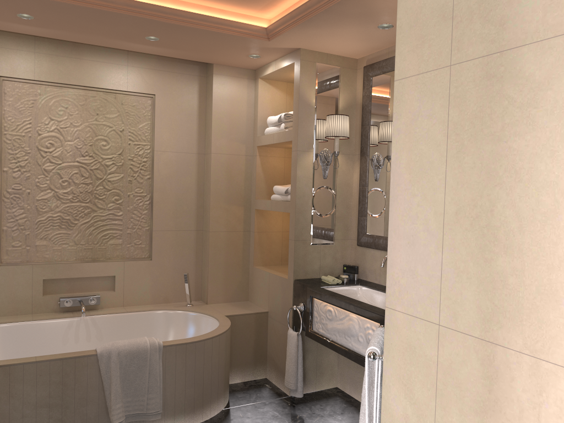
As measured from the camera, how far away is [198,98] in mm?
4047

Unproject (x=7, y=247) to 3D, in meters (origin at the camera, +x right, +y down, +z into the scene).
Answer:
(-1.95, 0.25, 3.47)

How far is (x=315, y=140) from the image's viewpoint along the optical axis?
139 inches

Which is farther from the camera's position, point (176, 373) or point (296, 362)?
point (296, 362)

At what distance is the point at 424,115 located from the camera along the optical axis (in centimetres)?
126

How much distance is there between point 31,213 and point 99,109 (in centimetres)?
92

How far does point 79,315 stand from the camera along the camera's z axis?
3.56 m

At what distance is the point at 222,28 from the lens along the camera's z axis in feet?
10.3

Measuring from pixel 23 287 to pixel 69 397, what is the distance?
1.16 meters

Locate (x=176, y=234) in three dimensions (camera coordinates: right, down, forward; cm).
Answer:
(-87, 19, 402)

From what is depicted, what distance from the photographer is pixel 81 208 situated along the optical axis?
3692 mm

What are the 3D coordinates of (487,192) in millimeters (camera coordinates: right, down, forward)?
(456, -42, 1085)

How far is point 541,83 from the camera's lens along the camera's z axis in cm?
97

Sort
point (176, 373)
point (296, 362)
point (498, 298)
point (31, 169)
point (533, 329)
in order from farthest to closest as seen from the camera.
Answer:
1. point (31, 169)
2. point (296, 362)
3. point (176, 373)
4. point (498, 298)
5. point (533, 329)

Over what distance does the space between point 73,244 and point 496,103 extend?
335cm

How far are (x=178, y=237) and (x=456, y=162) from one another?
10.3ft

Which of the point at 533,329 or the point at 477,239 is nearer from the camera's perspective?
the point at 533,329

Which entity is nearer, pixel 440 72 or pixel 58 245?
pixel 440 72

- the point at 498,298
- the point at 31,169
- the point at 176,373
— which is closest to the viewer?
the point at 498,298

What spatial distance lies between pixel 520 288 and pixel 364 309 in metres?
1.74

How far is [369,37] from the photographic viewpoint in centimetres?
317

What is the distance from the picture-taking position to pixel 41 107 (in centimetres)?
353

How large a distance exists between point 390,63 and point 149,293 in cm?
253
